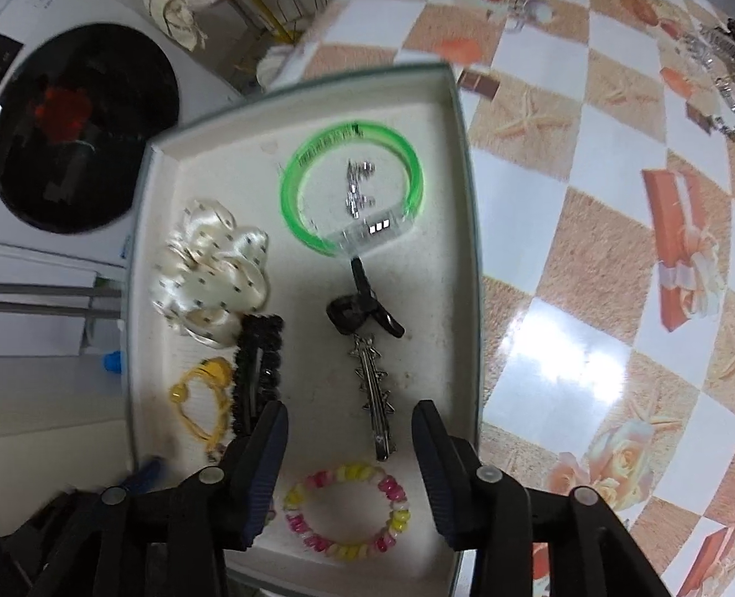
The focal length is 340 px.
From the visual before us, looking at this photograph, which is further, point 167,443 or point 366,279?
point 167,443

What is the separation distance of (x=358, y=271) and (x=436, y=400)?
74 mm

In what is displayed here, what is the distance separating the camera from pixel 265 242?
0.609 ft

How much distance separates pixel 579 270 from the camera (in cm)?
15.1

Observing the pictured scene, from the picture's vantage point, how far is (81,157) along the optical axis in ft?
1.609

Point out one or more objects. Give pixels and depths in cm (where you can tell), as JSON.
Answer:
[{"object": "tray", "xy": [471, 279]}, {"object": "silver star clip", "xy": [374, 390], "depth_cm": 16.4}, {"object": "orange-and-white checked cloth", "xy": [606, 279], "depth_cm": 14.6}]

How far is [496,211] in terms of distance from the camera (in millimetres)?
166

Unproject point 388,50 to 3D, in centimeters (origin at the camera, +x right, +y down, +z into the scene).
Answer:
(1.7, -17.4, 19.3)

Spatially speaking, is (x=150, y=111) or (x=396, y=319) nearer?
(x=396, y=319)

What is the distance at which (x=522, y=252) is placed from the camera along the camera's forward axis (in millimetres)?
161

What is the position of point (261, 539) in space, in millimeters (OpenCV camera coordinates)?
(-68, 157, 175)

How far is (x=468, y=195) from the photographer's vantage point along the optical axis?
0.458ft

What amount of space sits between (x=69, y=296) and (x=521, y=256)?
26.79 inches

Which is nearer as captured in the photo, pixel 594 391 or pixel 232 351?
pixel 594 391

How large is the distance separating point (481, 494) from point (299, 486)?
0.436 ft

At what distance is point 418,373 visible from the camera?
0.163m

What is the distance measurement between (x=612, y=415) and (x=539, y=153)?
146mm

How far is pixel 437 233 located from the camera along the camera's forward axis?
168 mm
